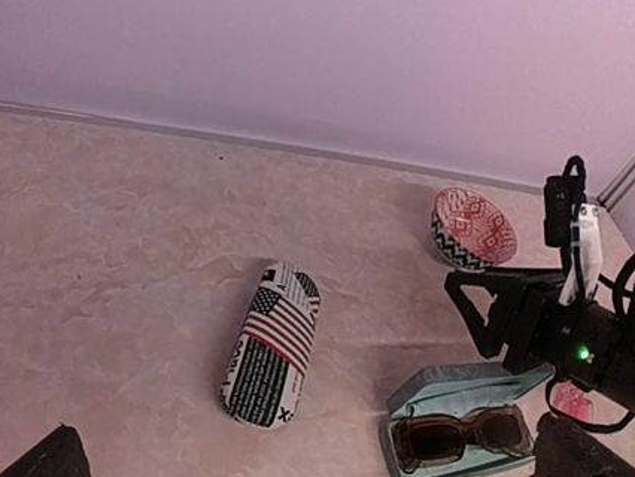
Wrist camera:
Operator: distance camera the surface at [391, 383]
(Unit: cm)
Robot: 48.1 cm
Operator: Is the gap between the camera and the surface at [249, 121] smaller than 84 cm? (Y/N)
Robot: Y
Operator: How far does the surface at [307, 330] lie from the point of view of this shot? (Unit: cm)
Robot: 44.5 cm
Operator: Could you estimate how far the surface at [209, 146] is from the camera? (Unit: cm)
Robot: 60.3 cm
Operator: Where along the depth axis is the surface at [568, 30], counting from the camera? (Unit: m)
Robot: 0.636 m
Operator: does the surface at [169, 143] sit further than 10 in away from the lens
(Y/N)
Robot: Y
